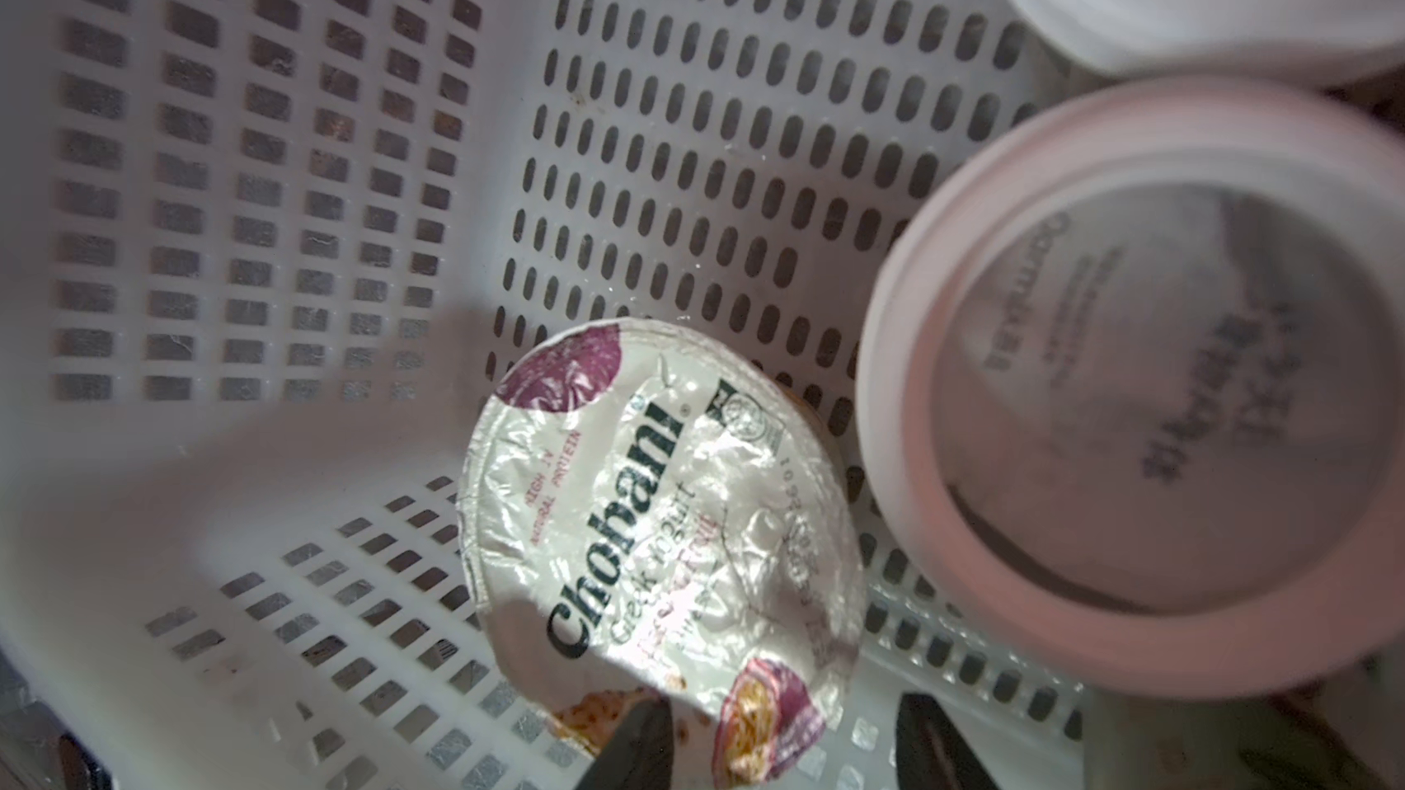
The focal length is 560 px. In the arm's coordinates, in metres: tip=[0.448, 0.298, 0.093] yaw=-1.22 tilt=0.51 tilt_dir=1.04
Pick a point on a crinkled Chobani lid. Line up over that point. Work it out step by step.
Crinkled Chobani lid: pixel (663, 523)
Spot straight below the gripper: (804, 689)
Gap right in the image ≈ -0.031 m
Gap up in the image ≈ 0.028 m
Image right, in the arm's axes = (cos(yaw), sin(yaw)) = (cos(-1.22), sin(-1.22)) = (0.344, -0.939)
Image up, in the arm's axes = (-sin(yaw), cos(yaw)) = (0.939, 0.344)
Move = gap right × image right + gap up × image up = -0.031 × (0.344, -0.939) + 0.028 × (0.939, 0.344) = (0.016, 0.039) m
Goal = tip + move = (0.448, 0.298) + (0.016, 0.039) = (0.464, 0.337) m
Length of the move = √(0.016² + 0.039²) = 0.042 m
Lined up before the move (within 0.02 m)? 0.042 ≥ 0.02, so no
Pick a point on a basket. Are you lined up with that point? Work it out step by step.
Basket: pixel (252, 531)
Spot straight below the gripper: (804, 689)
Gap right in the image ≈ -0.159 m
Gap up in the image ≈ 0.016 m
Image right, in the arm's axes = (cos(yaw), sin(yaw)) = (cos(-1.22), sin(-1.22)) = (0.344, -0.939)
Image up, in the arm's axes = (-sin(yaw), cos(yaw)) = (0.939, 0.344)
Move = gap right × image right + gap up × image up = -0.159 × (0.344, -0.939) + 0.016 × (0.939, 0.344) = (-0.040, 0.155) m
Goal = tip + move = (0.448, 0.298) + (-0.040, 0.155) = (0.408, 0.453) m
Length of the move = √((-0.040)² + 0.155²) = 0.160 m
Lined up (within 0.02 m)? 0.160 ≥ 0.02, so no
